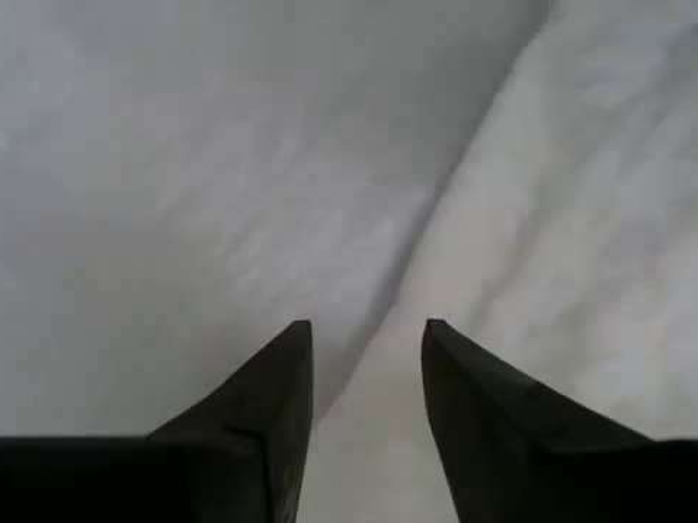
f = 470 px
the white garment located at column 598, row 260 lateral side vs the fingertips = right
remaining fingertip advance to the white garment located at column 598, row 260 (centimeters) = 6.0
